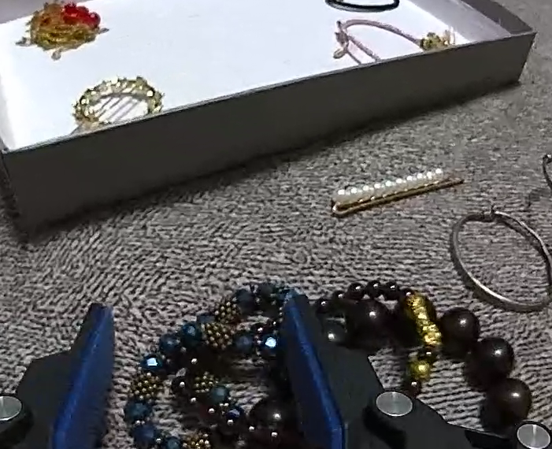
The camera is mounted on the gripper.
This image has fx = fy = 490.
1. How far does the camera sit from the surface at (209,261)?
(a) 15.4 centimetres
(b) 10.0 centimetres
(a)
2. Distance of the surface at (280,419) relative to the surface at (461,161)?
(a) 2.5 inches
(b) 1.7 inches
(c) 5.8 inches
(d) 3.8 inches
(c)
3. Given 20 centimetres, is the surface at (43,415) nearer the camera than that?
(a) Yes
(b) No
(a)
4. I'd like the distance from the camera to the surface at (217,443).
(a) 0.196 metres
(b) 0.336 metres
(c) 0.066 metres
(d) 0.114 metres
(d)
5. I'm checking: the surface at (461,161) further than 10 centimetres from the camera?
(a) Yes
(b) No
(a)
